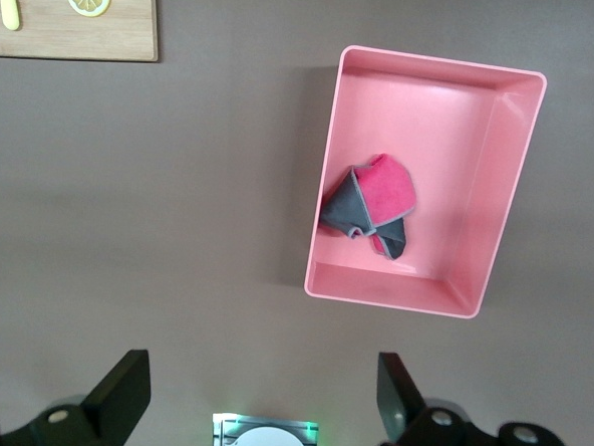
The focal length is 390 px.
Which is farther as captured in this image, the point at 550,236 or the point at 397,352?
the point at 397,352

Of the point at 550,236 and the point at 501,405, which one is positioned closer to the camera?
the point at 550,236

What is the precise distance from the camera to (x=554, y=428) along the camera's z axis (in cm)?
69.3

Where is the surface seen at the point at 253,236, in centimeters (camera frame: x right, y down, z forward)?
(-6.9, 2.1, 61.8)

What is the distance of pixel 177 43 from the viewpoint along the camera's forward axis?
543 mm

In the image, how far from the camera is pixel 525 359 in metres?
0.657

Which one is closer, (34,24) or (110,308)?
(34,24)

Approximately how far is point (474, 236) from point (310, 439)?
476mm

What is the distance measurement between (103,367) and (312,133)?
0.558 meters

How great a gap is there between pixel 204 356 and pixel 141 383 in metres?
0.577

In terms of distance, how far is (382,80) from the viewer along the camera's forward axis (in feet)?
1.794

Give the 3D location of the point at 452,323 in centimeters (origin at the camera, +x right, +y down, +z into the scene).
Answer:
(25.7, 16.7, 64.5)

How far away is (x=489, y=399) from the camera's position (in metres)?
0.682

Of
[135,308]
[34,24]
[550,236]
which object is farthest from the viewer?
[135,308]

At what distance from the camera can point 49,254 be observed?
0.641 m

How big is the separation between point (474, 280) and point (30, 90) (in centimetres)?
70.4

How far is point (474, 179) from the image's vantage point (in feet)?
1.903

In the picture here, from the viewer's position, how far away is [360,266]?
62.6 cm

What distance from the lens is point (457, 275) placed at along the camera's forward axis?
59.7cm

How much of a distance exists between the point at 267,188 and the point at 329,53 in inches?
8.37

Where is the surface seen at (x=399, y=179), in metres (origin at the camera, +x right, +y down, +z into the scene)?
(0.147, -0.063, 0.557)

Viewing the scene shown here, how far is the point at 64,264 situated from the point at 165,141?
27.9cm

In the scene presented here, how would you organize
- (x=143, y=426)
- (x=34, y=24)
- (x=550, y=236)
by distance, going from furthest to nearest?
(x=143, y=426) > (x=550, y=236) > (x=34, y=24)
